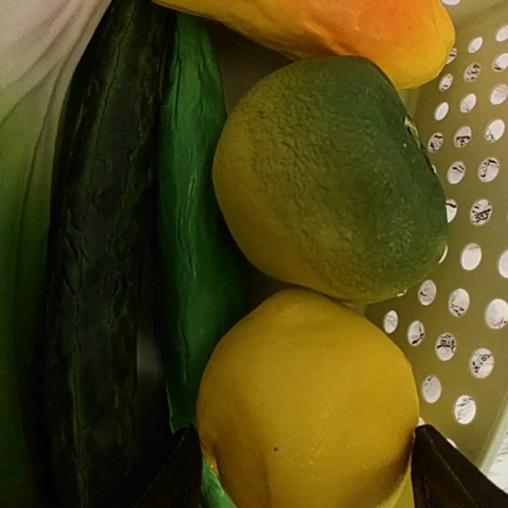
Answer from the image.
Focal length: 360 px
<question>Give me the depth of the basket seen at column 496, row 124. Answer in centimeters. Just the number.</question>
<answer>10.2</answer>
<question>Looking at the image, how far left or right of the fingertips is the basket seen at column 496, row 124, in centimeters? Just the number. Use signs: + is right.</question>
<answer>6.4</answer>
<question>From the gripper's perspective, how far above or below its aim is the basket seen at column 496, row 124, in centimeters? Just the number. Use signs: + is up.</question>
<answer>8.6</answer>
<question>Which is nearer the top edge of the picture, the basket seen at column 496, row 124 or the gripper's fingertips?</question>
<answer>the basket seen at column 496, row 124</answer>
